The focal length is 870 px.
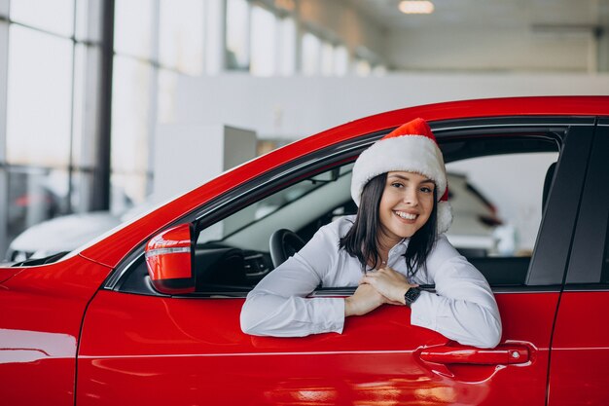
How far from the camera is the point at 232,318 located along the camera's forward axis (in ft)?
6.01

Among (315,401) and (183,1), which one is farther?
(183,1)

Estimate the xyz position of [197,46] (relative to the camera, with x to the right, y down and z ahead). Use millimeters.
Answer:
(-1718, -2503, 13906)

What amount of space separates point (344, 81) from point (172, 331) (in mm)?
9867

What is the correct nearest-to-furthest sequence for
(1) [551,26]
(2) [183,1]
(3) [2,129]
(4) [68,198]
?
(3) [2,129] → (4) [68,198] → (2) [183,1] → (1) [551,26]

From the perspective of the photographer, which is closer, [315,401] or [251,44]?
[315,401]

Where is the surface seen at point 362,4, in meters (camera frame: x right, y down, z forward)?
(1.42, -4.87, 21.36)

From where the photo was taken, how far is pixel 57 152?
35.0 ft

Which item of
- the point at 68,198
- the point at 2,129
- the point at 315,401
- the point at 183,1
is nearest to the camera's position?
the point at 315,401

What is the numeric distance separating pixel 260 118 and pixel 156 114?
6.95 feet

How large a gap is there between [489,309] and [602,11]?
20496 millimetres

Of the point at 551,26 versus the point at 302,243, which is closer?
the point at 302,243

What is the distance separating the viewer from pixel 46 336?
1850mm

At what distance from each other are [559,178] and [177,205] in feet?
2.74

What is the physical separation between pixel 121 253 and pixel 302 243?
732 mm

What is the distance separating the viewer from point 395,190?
6.50ft

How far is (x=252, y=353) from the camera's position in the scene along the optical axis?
178 centimetres

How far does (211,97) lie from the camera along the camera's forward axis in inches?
458

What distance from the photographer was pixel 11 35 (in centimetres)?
923

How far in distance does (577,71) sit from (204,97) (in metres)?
16.1

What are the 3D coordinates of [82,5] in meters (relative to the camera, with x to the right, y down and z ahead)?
(-2.76, -2.45, 10.81)

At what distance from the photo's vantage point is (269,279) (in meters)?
1.91

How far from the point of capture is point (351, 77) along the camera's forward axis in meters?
11.5
